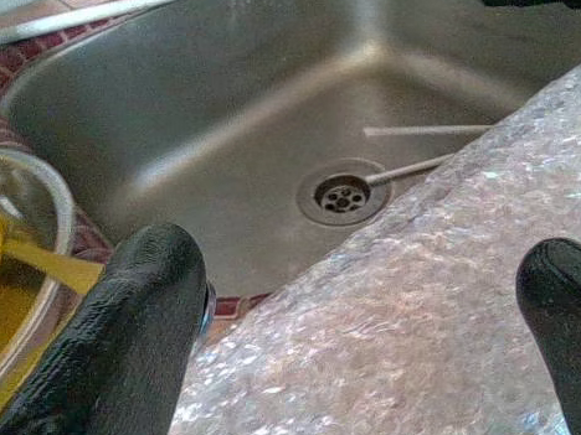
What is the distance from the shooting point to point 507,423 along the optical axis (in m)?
0.121

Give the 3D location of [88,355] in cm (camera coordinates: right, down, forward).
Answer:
(-2.6, 1.8, 6.5)

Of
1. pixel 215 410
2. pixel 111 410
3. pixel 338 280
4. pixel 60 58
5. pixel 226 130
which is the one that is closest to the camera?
pixel 111 410

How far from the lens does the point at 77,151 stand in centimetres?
41.1

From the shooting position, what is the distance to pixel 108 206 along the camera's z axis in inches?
16.86

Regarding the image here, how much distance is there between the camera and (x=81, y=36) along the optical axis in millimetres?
394

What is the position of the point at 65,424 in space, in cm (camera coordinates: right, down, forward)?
(-2.5, 2.4, 5.8)

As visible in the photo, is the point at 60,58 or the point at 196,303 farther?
the point at 60,58

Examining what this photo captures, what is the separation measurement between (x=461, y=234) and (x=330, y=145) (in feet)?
1.088

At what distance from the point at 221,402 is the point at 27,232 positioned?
0.121 metres

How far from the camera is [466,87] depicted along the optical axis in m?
0.498

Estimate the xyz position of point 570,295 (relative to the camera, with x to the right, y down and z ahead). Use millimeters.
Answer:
(47, 13, 80)

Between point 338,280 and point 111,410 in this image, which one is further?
point 338,280

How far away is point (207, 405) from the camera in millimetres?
141

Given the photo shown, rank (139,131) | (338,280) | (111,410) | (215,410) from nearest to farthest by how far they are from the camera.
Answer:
(111,410) < (215,410) < (338,280) < (139,131)

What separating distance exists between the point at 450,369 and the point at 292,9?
43.6 centimetres

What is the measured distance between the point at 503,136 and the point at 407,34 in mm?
375

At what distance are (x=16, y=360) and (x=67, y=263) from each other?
3.3 cm

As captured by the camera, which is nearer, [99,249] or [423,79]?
[99,249]

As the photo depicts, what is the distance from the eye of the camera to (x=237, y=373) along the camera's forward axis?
14.5cm

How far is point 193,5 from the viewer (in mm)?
431

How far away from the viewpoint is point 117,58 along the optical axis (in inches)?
16.26

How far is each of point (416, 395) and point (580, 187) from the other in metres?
0.097
